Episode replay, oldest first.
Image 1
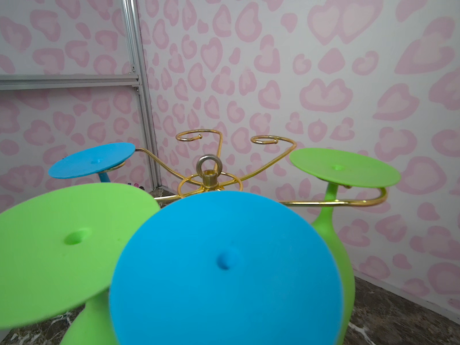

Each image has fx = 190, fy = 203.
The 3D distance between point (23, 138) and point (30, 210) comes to 586mm.
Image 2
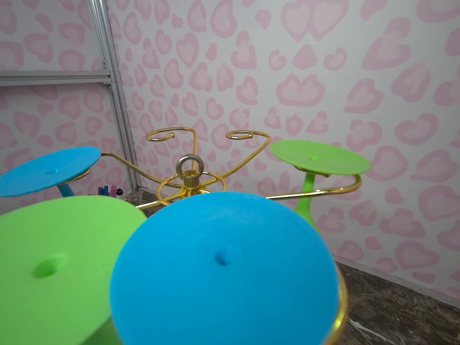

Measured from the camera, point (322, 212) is 509mm away.
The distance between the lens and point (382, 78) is 370mm.
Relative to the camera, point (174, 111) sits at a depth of 603mm.
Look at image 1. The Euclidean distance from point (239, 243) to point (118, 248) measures 49mm.
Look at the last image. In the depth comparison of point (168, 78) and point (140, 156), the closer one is point (168, 78).
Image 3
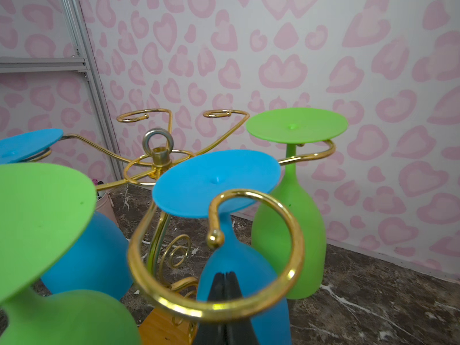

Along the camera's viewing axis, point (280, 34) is 402mm out.
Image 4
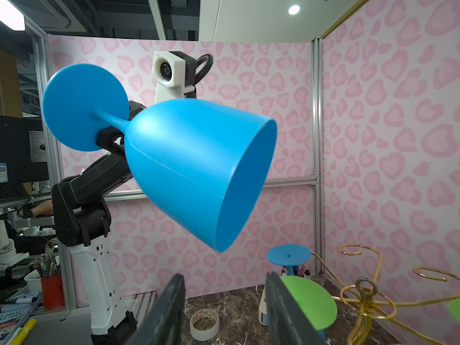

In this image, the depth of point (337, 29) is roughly 747mm.
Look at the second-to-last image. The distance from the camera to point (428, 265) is 466mm.
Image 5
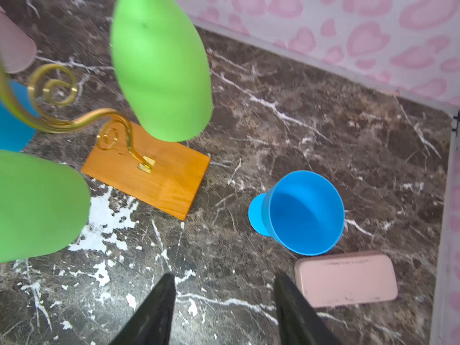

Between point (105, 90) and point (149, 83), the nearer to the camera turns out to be point (149, 83).
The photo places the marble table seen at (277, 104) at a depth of 421mm.
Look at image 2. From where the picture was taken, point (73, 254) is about 71mm away.
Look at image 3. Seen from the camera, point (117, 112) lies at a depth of 656mm.
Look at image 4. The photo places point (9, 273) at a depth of 947mm.
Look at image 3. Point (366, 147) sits 420mm from the camera.
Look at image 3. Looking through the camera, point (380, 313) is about 364mm away.
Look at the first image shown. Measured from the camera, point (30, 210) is 91mm away.
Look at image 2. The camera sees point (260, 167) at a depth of 542mm.
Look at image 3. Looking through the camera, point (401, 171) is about 413mm away.
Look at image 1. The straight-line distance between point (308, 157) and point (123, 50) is 718mm.
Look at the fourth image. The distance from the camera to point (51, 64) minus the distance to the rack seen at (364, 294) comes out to 403mm.
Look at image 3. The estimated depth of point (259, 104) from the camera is 471mm.
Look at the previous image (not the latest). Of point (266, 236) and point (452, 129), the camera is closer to point (452, 129).
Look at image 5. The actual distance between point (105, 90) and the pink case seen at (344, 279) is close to 571mm.
